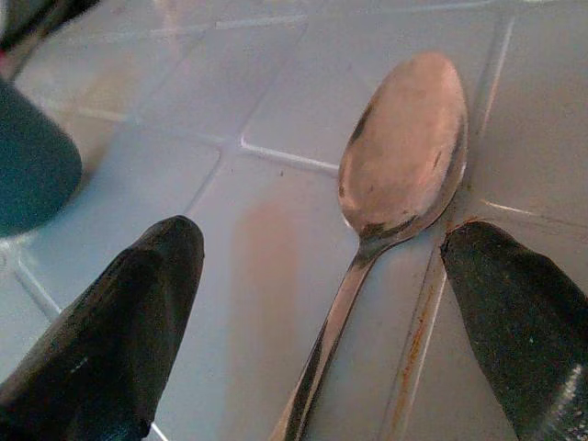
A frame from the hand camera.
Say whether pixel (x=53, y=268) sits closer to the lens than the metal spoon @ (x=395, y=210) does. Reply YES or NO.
NO
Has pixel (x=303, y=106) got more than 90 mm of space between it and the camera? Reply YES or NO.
YES
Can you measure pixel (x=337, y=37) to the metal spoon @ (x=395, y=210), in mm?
Looks like 126 mm.
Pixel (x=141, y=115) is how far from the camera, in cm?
24.3 cm.
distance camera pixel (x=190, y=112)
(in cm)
Its depth is about 21.9 cm.
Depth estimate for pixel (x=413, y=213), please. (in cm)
Close to 11.2 cm.
